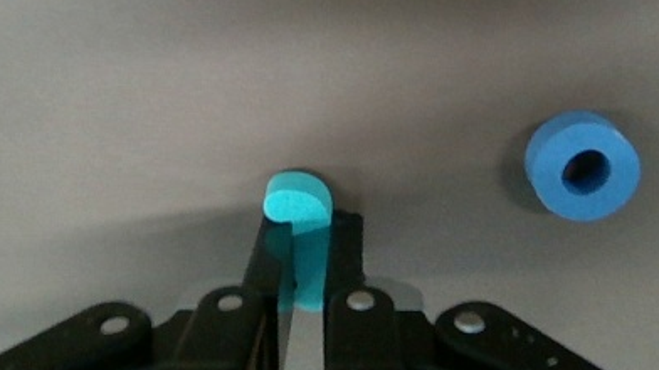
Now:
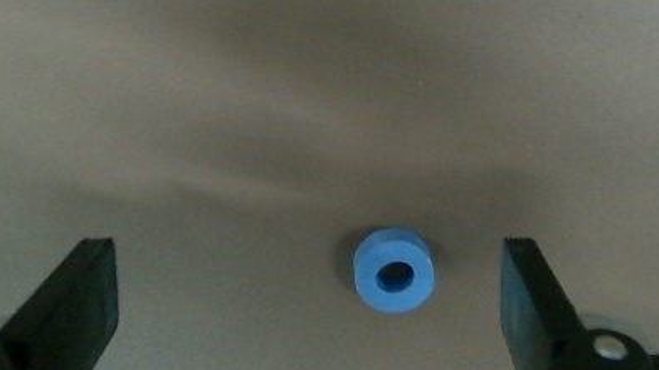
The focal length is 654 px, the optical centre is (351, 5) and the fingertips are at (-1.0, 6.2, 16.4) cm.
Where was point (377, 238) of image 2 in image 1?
[542, 136]
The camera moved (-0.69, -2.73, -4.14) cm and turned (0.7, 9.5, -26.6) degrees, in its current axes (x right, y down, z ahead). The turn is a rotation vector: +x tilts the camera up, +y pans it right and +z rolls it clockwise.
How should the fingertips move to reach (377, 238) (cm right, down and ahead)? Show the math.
In image 1: (542, 136)
Lens distortion: small
Corrected for the turn = (542, 136) rotated by (-0.7, -9.5, 26.6) degrees = (355, 186)
Disparity in y = 186 - 238 = -52 px
Pixels from centre = 186 - 5 = 181 px
Depth = (focal length * move down - pixels from centre * move ahead) / disparity = (654 * (-2.73) - 181 * (-4.14)) / (-52) = (-1785.42 - (-749.34)) / (-52) = -1036.08 / (-52) = 19.9 cm
Right of the camera = (x - centre x) * depth / focal length = (377 - 351) * 19.9 / 654 = 0.8 cm
Down from the camera = (y - centre y) * depth / focal length = (238 - 5) * 19.9 / 654 = 7.1 cm
Offset = (right, down, depth) - fingertips = (0.8, 7.1, 19.9) - (-1.0, 6.2, 16.4) = (1.8, 0.9, 3.5) cm
Between the fingers? no
